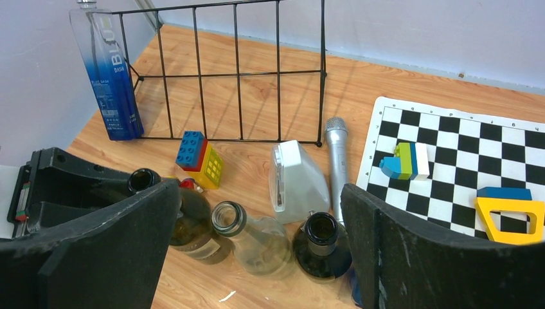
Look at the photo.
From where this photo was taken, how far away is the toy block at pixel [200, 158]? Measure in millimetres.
500

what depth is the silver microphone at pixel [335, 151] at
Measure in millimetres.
540

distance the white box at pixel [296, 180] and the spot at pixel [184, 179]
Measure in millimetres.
312

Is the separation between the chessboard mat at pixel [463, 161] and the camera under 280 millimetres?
no

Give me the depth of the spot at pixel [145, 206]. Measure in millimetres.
110

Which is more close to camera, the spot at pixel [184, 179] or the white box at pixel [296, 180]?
white box at pixel [296, 180]

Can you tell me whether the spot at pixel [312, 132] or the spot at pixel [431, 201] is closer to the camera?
spot at pixel [431, 201]

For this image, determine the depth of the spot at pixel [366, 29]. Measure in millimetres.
628

